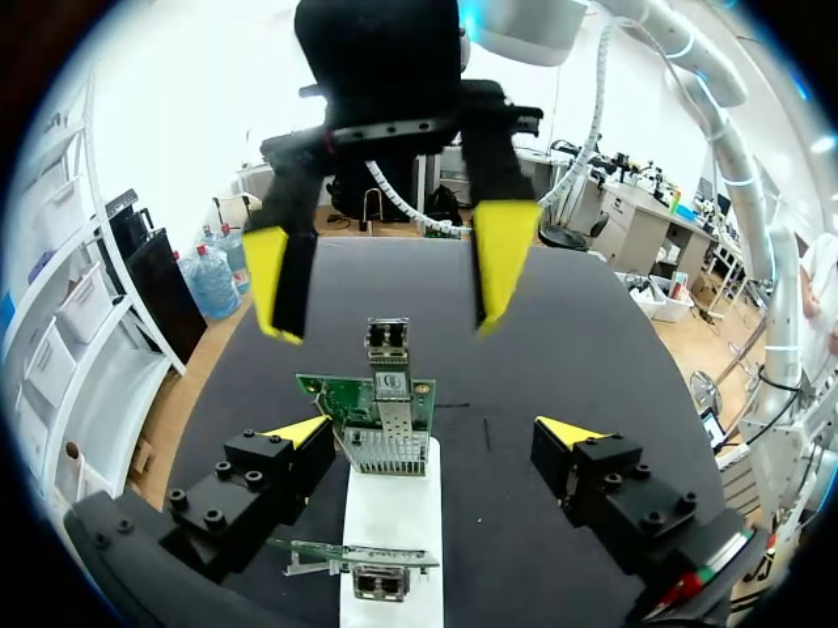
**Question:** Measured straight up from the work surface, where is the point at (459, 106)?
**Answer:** Its height is 25.7 cm.

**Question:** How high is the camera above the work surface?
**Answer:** The camera is at 25.2 cm.

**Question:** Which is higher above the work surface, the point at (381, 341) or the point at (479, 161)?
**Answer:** The point at (479, 161) is higher.

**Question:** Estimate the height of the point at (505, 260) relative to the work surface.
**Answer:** Its height is 20.4 cm.

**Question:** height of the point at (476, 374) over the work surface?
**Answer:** Its height is 0.0 cm.

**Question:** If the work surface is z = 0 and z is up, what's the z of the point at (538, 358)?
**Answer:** It's 0.0 cm up.

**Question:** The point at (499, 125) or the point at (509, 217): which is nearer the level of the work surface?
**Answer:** It's the point at (509, 217).

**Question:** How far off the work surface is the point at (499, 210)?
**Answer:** Its height is 21.8 cm.

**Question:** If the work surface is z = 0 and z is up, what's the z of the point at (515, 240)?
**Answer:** Its height is 21.0 cm.

